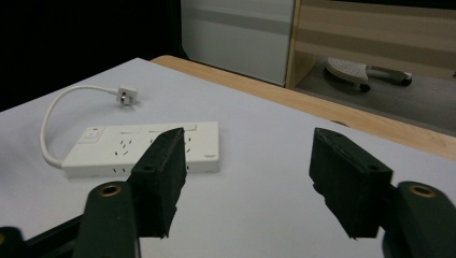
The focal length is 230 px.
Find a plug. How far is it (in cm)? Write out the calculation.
Location: (127, 92)
Endpoints: (125, 104), (128, 85)
Size in the image = √((128 - 125)² + (104 - 85)²) = 19 px
Physical size ≈ 3.8 cm
Distance = focal length · physical size / size in the image = 230 · 3.8 / 19 = 46.0 cm
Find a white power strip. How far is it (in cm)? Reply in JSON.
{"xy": [110, 147], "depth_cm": 33.5}
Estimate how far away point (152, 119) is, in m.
0.426
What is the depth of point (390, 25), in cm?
112.9
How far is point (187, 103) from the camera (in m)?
0.465
